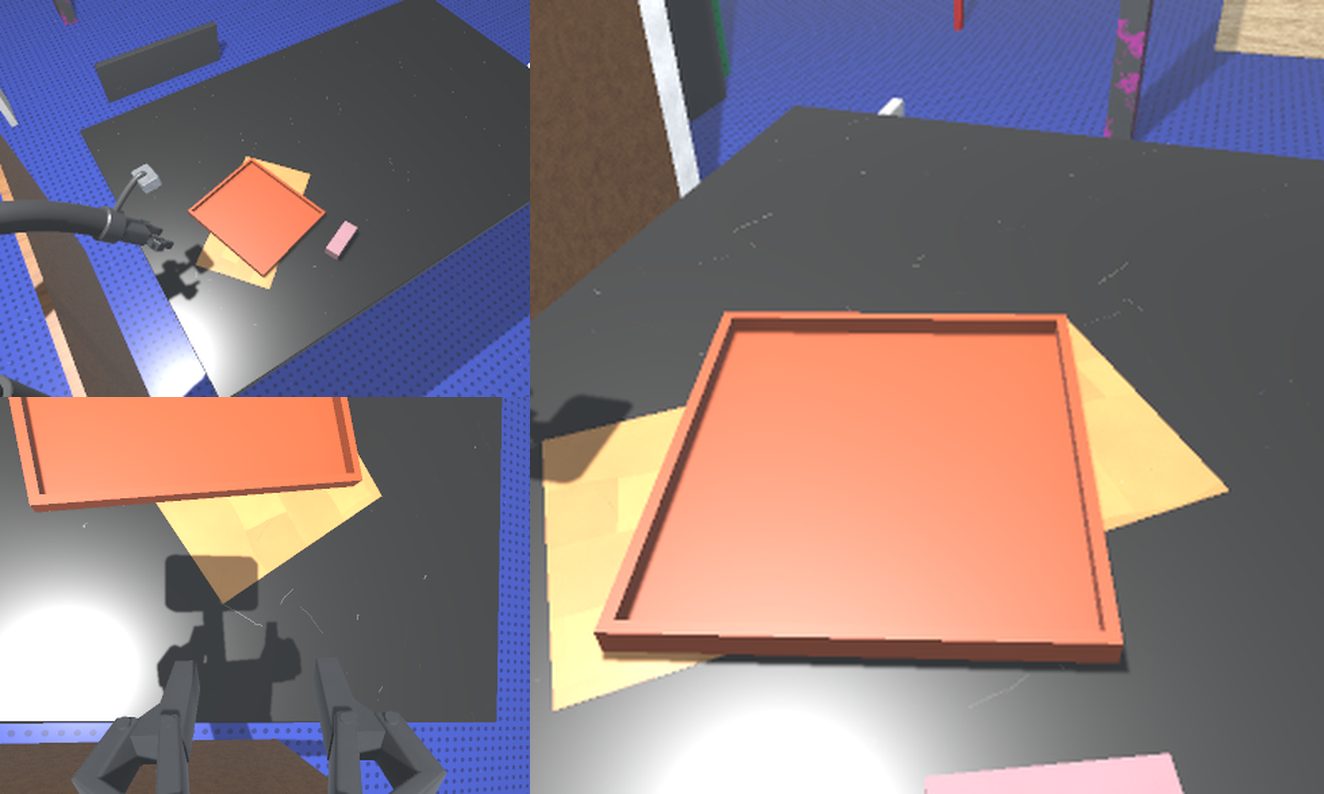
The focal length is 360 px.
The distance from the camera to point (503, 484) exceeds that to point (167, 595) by 109.6 centimetres.
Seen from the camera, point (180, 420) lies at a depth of 30.7 centimetres.
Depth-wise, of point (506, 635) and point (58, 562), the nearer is point (58, 562).
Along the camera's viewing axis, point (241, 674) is 30.6 centimetres out.
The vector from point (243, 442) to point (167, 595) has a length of 15.3 centimetres.
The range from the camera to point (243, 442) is 32.5 centimetres.
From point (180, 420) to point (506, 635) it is 141.4 centimetres.
